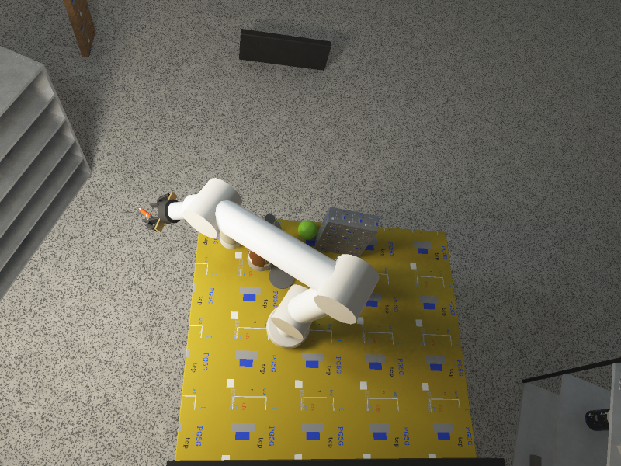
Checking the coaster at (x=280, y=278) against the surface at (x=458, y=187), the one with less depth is the coaster at (x=280, y=278).
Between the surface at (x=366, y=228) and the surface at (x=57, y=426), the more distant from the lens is the surface at (x=57, y=426).
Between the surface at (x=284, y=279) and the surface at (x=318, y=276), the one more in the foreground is the surface at (x=318, y=276).
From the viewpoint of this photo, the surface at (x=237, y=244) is 1.6 metres away.
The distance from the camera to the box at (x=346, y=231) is 1.5 metres.
